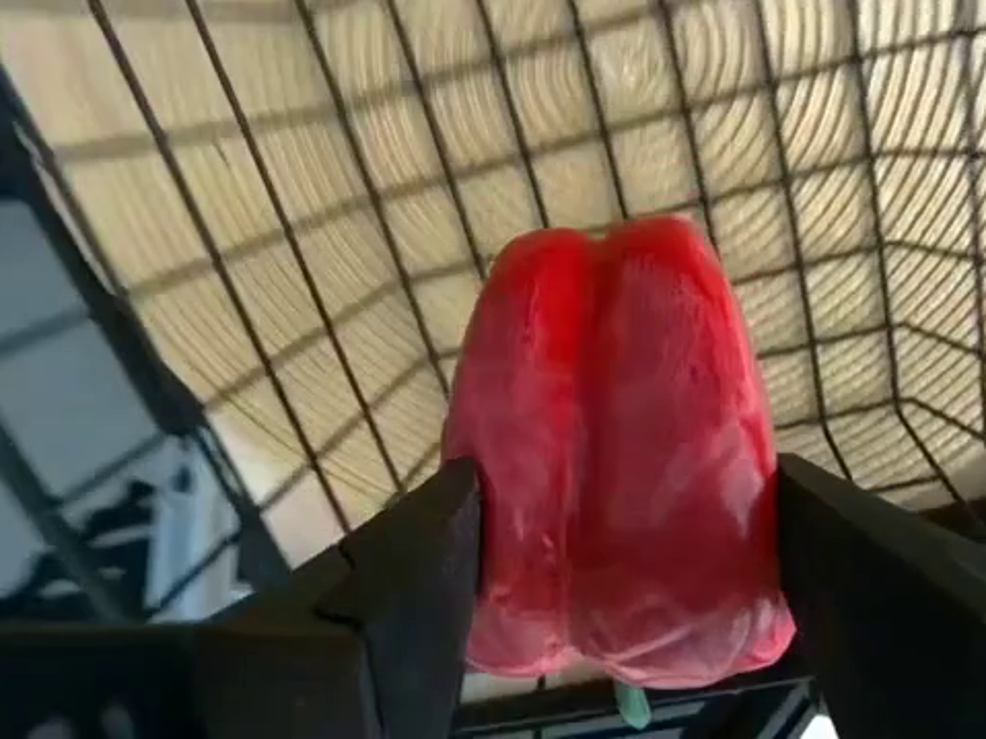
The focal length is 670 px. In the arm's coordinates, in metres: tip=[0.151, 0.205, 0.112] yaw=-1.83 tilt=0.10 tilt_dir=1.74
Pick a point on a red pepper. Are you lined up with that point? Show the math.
Red pepper: at (608, 443)
Going straight down, the gripper lands at: (632, 482)
Gap right in the picture ~ -0.004 m
Gap up in the picture ~ 0.011 m
Picture right, in the arm's axes = (cos(yaw), sin(yaw)) = (cos(-1.83), sin(-1.83)) = (-0.256, -0.967)
Picture up, in the arm's axes = (-sin(yaw), cos(yaw)) = (0.967, -0.256)
Move = gap right * picture right + gap up * picture up = -0.004 * (-0.256, -0.967) + 0.011 * (0.967, -0.256) = (0.012, 0.001) m
New position = tip + move = (0.151, 0.205) + (0.012, 0.001) = (0.163, 0.206) m
Length of the move = sqrt(0.012**2 + 0.001**2) = 0.012 m
Lined up (within 0.02 m)? 0.012 < 0.02, so yes
